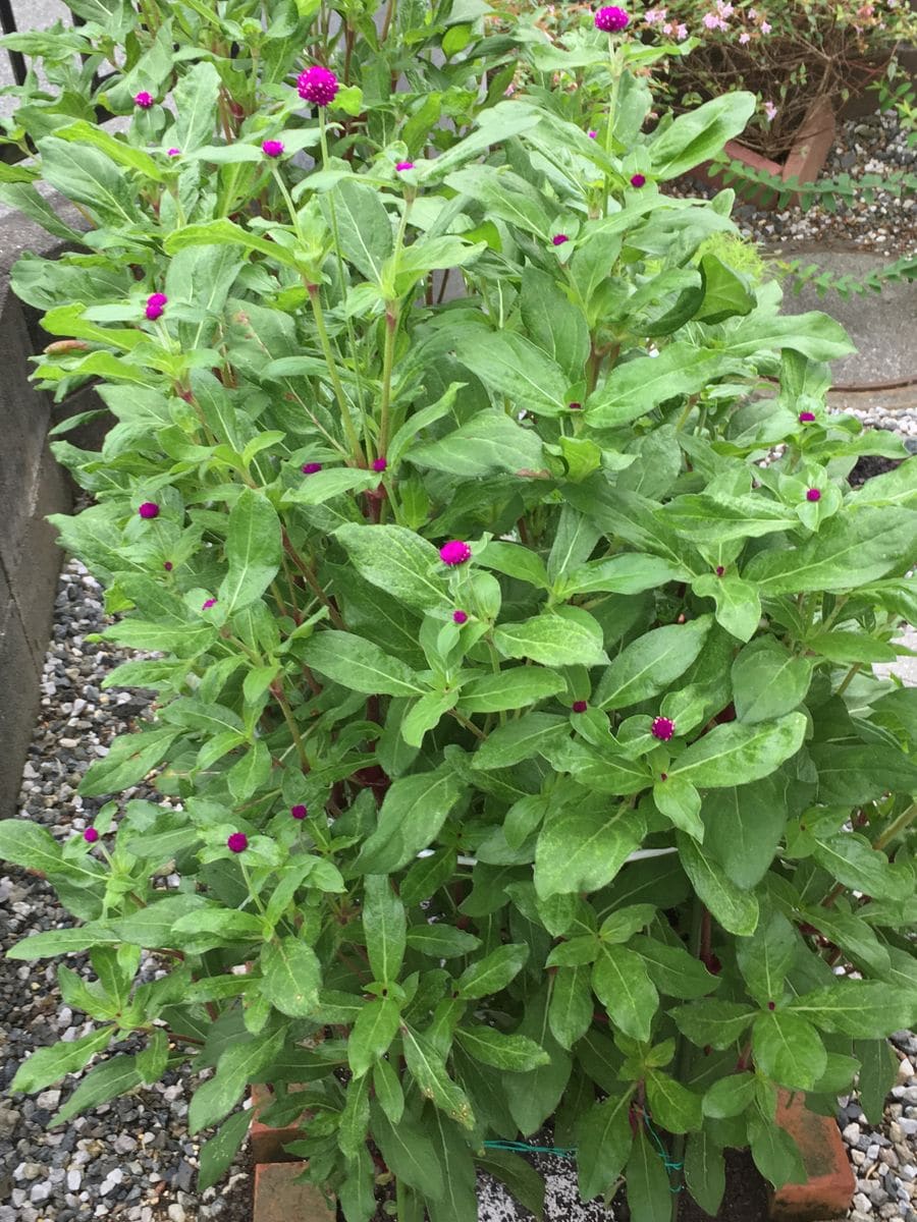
Input: Tell me the distance from the camera to the green leaf at <740, 752>. I need it in centimeters.
Output: Estimated at 112.6 cm.
Input: How much is the distance from the green leaf at <740, 752> to the surface at <723, 746>, in centimeters?
Output: About 1.2 cm, straight-line.
Input: how far apart the surface at <379, 1000> and the surface at <663, 729>
I need it in centimeters.
Output: roughly 28.2 cm
Input: Camera-to-surface at <663, 729> range, in centimeters?
Output: Around 113.2 cm.
